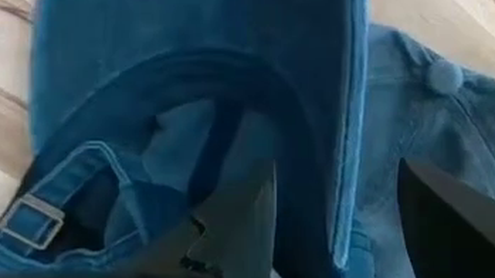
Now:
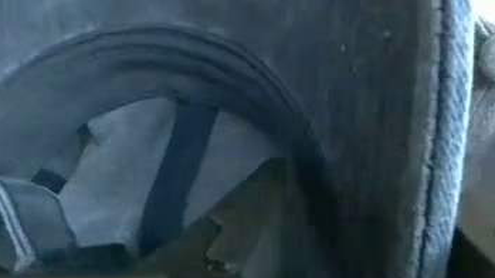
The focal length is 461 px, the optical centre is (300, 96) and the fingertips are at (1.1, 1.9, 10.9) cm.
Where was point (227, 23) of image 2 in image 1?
[255, 46]
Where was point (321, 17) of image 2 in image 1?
[305, 44]
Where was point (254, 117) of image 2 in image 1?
[269, 111]
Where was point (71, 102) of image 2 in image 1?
[149, 100]
